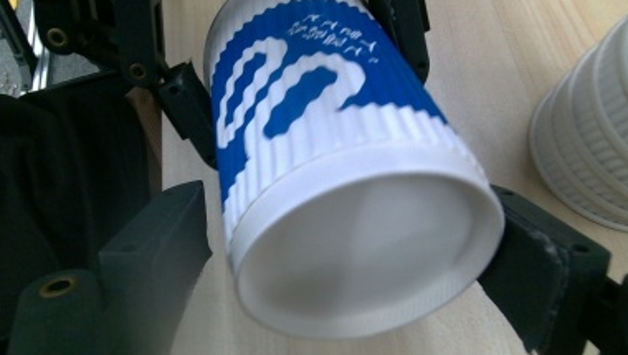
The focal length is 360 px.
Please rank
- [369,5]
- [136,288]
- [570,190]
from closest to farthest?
[136,288], [369,5], [570,190]

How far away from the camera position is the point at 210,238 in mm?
173

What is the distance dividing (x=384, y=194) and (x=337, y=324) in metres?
0.04

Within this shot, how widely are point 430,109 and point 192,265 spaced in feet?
0.21

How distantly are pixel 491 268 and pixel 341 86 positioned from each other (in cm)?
5.4

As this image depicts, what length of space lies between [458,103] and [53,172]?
254mm

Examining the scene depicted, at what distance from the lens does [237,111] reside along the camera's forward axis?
86 mm

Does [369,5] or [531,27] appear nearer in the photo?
[369,5]

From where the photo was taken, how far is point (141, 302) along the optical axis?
0.06 meters

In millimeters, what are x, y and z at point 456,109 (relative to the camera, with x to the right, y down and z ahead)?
(71, -34, 181)

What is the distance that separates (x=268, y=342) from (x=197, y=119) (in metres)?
0.10

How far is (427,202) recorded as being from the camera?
0.07 metres

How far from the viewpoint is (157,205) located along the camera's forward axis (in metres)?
0.08

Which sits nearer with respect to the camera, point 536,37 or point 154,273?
point 154,273

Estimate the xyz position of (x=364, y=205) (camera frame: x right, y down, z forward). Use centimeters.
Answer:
(1.0, 0.5, 7.0)

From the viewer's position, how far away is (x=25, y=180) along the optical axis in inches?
8.92

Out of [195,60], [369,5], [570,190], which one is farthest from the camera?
[195,60]

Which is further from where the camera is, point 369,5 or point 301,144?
point 369,5

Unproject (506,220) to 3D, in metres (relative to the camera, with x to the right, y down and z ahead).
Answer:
(0.042, 0.009, 0.079)

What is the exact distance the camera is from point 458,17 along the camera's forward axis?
0.647ft

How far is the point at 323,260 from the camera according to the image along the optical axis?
0.08 meters

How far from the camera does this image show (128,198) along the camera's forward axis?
0.23m
